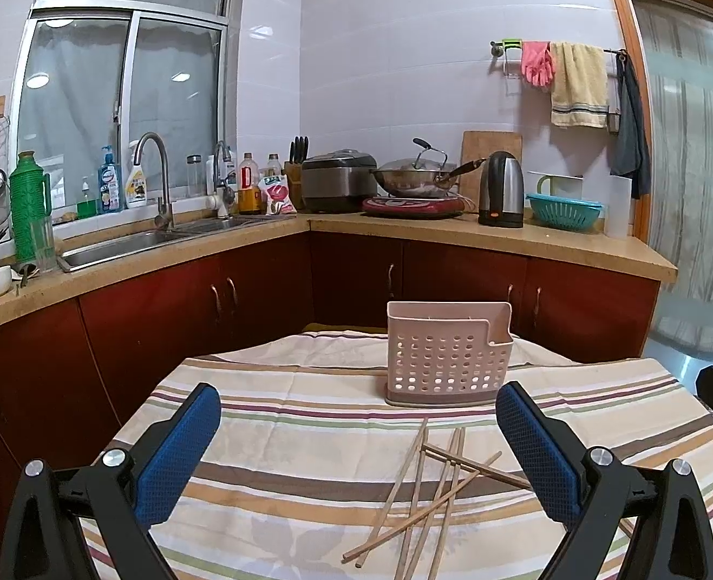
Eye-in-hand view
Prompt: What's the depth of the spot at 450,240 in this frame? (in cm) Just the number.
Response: 86

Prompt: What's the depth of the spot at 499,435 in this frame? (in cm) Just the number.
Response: 40

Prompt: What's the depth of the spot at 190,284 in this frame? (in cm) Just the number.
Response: 79

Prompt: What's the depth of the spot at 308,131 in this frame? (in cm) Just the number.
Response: 173

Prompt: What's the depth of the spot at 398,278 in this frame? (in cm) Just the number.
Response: 100

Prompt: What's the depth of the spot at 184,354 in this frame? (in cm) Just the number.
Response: 79

